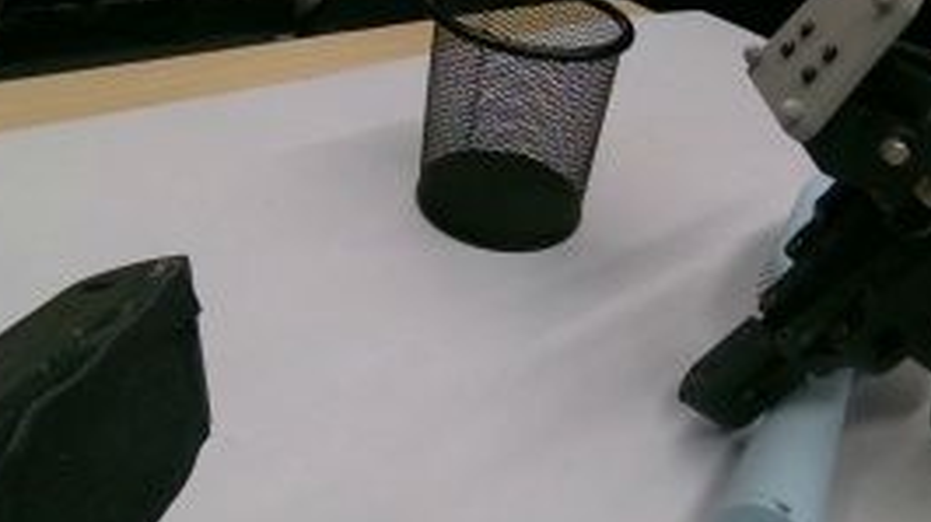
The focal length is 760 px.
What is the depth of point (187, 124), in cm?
39.6
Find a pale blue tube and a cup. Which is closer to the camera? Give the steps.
Pale blue tube: at (771, 506), depth ≈ 22.4 cm
Cup: at (509, 148), depth ≈ 32.0 cm
Depths: 22.4 < 32.0
Closer: pale blue tube
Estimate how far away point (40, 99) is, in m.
0.42
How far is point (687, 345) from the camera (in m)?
0.32
